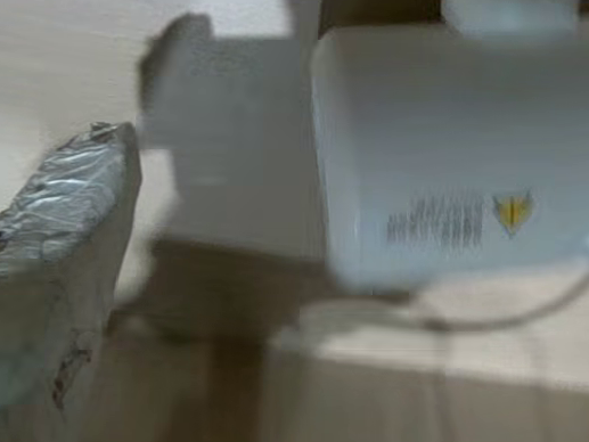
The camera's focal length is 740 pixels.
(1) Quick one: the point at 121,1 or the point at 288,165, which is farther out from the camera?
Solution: the point at 288,165
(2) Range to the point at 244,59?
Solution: 20.5 cm
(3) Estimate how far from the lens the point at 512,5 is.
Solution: 17.3 cm
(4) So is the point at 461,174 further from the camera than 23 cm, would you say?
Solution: no
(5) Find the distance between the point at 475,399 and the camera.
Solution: 26.7 cm
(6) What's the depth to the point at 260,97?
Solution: 21.2 cm
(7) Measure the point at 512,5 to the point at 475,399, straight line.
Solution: 15.1 cm
